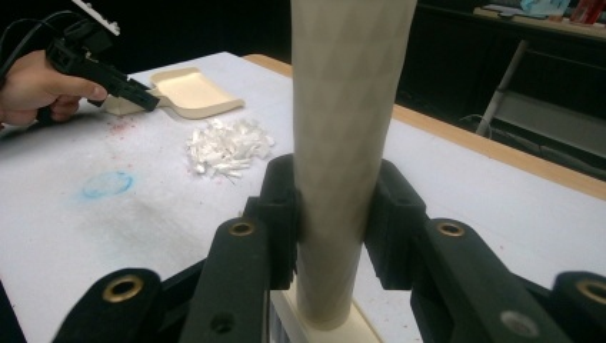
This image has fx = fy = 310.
depth of the brush handle @ x=343, y=143
Give it in inches.
2.8 in

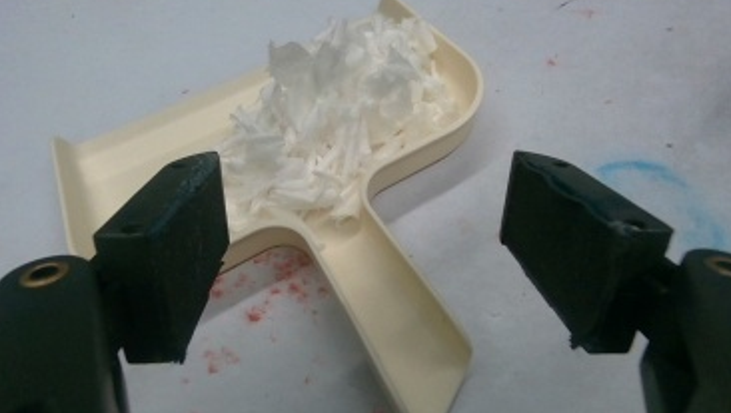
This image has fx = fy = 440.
depth of the spot at x=194, y=130
Give it in inches.
8.0 in

